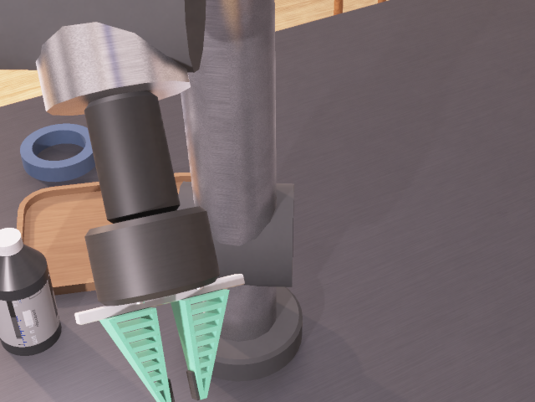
From this vantage point, how far off is the bottle at pixel (26, 298)?
A) 592 mm
B) 250 mm
C) 385 mm
D) 911 mm
D
Find the distance between the surface at (261, 11) and the camera.
A) 638 mm
B) 1240 mm
C) 328 mm
A
Tell me which of the surface at (1, 10) and the surface at (57, 264) is more distant from the lens.
A) the surface at (1, 10)
B) the surface at (57, 264)
B
Out of the surface at (26, 91) and the surface at (37, 121), which is closer in?
A) the surface at (37, 121)
B) the surface at (26, 91)
A
